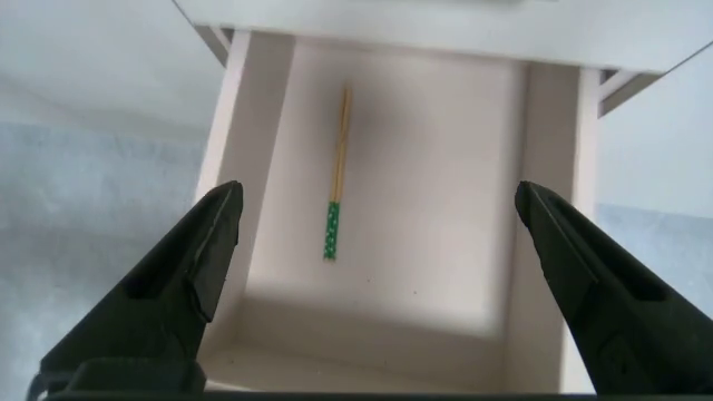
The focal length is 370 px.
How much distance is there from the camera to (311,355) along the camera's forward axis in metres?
0.436

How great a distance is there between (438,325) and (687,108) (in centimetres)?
32.5

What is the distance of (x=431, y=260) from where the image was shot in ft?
1.468

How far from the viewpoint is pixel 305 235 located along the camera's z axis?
18.19 inches

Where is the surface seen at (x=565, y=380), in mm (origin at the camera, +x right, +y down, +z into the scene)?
(172, 149, 295)

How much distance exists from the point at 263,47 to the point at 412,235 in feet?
0.912

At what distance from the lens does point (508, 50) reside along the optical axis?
0.281 meters

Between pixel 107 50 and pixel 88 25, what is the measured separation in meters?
0.048

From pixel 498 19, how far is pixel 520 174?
0.769 feet

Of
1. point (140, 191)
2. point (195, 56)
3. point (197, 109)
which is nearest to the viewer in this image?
point (195, 56)

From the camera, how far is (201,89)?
436mm

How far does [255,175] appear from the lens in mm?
434

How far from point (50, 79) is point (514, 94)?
2.045 ft

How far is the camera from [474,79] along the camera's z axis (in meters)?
0.468

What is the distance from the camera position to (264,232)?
462mm

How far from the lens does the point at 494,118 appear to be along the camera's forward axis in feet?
1.508

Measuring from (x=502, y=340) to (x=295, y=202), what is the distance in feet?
0.987

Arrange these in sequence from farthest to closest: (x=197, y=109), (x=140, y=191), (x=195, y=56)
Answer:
1. (x=140, y=191)
2. (x=197, y=109)
3. (x=195, y=56)

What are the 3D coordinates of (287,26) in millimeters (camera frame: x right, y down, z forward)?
(-53, -138, 289)

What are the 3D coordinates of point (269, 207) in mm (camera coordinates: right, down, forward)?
(-110, 11, 467)

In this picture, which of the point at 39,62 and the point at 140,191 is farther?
the point at 140,191
